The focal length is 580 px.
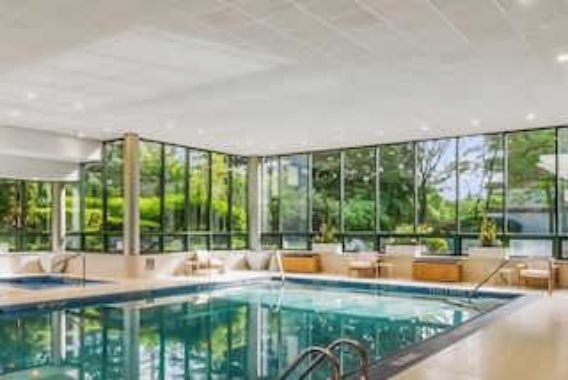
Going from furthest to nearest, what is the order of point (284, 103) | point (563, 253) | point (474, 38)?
point (563, 253) → point (284, 103) → point (474, 38)

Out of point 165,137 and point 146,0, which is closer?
point 146,0

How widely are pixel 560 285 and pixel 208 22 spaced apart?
10763 mm

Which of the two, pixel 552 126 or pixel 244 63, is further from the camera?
pixel 552 126

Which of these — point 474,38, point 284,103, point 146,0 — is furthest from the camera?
point 284,103

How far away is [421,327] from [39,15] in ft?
22.5

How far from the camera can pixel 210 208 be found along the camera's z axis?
56.5 feet

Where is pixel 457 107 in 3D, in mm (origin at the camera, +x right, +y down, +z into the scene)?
(3235, -1610, 11855)

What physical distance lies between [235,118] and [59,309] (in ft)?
17.2

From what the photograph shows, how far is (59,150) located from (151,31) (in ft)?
28.6

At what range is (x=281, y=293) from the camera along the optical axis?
12.8 m

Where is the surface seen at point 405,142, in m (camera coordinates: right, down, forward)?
(3.19, -1.30, 16.54)

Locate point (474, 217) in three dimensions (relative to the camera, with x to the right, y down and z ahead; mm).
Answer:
(4640, 658, 15628)

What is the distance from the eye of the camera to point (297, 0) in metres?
5.95

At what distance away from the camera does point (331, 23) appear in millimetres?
6709

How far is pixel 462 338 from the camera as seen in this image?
7711mm

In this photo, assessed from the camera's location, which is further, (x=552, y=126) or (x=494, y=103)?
(x=552, y=126)

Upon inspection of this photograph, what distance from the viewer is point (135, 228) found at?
14236mm

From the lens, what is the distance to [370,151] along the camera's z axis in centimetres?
1720

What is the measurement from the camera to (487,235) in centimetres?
1511

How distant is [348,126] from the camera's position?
13.8 metres

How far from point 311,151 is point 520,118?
6276mm

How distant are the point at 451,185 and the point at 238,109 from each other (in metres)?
7.09
